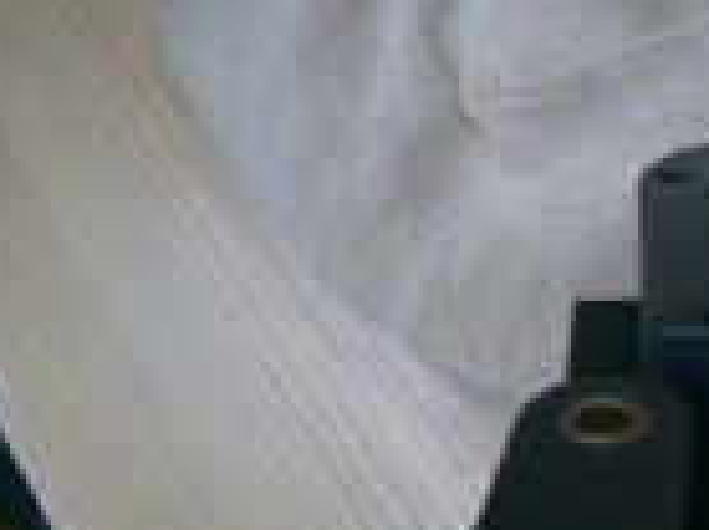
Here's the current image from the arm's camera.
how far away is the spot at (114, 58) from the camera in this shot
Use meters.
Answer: Its depth is about 0.171 metres.
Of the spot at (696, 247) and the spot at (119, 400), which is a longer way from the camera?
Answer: The spot at (119, 400), it's more distant.
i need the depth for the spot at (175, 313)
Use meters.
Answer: Around 0.160 metres.
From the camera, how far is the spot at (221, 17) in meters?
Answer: It's about 0.155 metres away.
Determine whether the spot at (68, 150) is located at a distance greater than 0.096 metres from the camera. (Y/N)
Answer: Y
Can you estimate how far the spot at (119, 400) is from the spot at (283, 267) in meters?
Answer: Around 0.028 metres, point to point.
